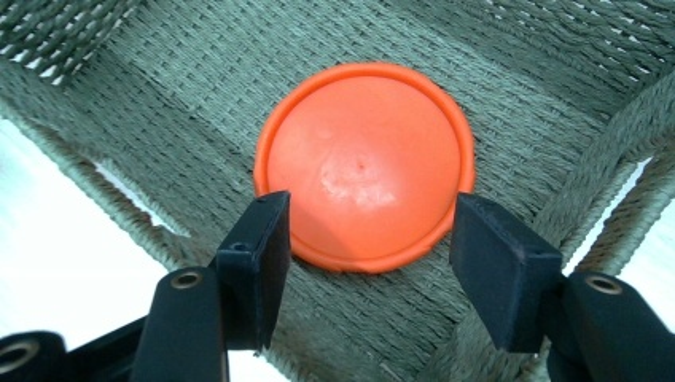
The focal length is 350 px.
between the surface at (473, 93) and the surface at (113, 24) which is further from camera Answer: surface at (113, 24)
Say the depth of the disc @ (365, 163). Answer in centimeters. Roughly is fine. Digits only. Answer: 24
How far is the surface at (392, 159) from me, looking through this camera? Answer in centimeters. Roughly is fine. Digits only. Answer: 24
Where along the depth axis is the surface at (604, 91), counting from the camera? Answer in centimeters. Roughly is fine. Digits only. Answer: 24
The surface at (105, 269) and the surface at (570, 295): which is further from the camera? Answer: surface at (105, 269)
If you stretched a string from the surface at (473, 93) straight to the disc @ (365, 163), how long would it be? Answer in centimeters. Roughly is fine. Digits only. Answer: 10
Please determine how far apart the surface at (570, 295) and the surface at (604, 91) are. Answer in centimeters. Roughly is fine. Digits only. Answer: 24
